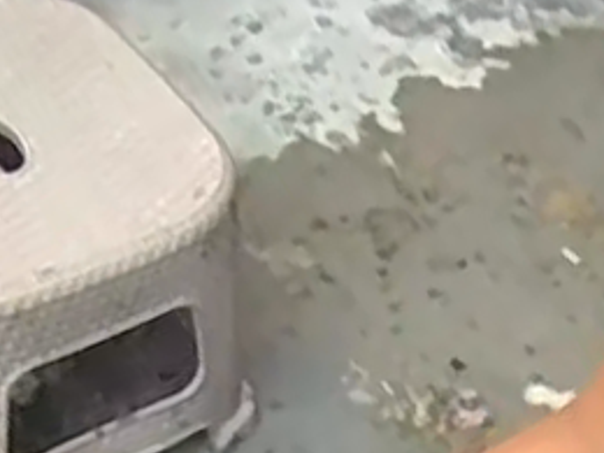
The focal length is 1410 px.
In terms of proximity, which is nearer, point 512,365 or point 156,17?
point 512,365

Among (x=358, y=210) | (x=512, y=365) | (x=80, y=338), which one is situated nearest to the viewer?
(x=80, y=338)

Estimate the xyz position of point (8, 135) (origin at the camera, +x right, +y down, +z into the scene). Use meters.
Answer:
(-0.165, -0.051, 0.790)

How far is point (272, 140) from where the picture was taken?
3.575ft

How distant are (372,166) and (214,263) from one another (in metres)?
0.36

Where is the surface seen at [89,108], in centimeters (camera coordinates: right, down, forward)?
(-12.2, -6.8, 81.0)

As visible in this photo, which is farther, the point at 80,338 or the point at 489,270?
the point at 489,270

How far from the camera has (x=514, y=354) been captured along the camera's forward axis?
3.060 feet

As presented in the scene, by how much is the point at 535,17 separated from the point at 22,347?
2.392ft

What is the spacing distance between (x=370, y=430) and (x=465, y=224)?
224mm

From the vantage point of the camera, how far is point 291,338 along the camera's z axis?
3.094ft

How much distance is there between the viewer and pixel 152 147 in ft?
2.59

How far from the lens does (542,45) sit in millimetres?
1267

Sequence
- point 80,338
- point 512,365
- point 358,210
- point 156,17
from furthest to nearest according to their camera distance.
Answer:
point 156,17 > point 358,210 > point 512,365 > point 80,338

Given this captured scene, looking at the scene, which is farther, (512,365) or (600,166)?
(600,166)

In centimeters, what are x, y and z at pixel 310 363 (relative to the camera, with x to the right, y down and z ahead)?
(0.5, 9.0, 91.9)

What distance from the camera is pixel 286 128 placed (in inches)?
43.72

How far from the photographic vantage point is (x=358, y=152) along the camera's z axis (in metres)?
1.10

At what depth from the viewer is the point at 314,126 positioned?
1.12 m

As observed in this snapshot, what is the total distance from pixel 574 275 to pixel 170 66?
0.38 metres

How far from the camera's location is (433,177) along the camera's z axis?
3.585ft

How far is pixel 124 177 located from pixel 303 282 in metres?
0.25

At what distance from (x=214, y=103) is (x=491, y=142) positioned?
0.22 metres
